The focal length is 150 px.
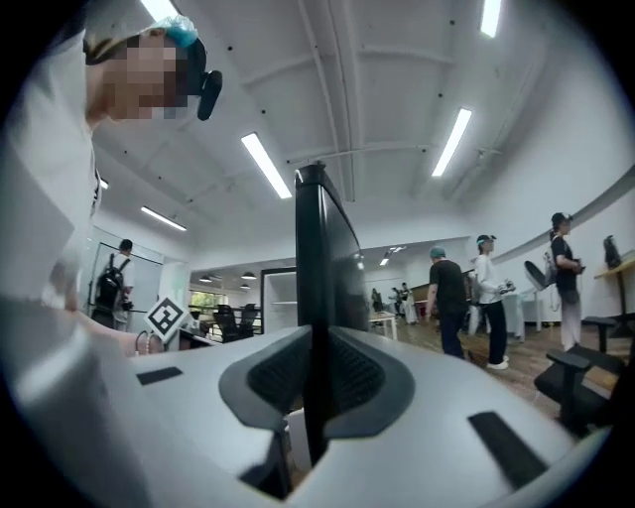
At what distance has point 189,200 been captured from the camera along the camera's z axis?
332.3cm

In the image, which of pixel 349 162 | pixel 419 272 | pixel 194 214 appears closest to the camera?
pixel 349 162

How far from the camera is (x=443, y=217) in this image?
303.8 centimetres

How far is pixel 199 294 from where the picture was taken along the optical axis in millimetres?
4174

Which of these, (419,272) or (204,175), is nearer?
(204,175)

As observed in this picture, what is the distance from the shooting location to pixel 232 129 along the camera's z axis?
76.38 inches

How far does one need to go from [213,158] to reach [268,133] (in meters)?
1.369

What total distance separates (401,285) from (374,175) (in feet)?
11.934

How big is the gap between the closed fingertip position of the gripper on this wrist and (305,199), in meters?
0.103

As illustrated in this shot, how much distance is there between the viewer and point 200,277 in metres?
4.430

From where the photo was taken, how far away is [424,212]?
10.432 ft

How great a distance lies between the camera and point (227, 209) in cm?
388.0

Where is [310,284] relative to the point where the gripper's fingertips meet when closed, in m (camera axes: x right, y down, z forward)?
(-0.001, -0.029, 0.003)

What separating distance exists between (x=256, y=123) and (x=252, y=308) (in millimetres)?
3821

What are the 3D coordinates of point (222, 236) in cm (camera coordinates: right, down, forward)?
(-302.1, -49.5, 414.8)

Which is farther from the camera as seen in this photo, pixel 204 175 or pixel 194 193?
pixel 194 193

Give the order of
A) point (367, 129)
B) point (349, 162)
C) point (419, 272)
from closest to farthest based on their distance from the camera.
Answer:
point (367, 129)
point (349, 162)
point (419, 272)

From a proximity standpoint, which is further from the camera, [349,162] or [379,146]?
[349,162]

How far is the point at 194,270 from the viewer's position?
4.195 m

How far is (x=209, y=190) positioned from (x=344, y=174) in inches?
130.98

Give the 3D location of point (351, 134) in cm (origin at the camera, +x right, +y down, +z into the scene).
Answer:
(49.5, -186.4, 197.5)

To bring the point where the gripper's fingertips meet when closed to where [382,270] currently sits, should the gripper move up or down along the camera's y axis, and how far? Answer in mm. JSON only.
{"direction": "down", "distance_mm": 557}

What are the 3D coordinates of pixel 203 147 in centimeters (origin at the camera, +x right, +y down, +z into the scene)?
(-229.1, -207.5, 213.5)

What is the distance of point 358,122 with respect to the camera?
177.0 centimetres

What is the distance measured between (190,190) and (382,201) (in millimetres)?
4971

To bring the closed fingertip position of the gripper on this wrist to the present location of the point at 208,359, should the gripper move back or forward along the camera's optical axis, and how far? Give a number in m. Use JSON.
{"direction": "back", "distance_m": 0.059}

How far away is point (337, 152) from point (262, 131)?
4.435 feet
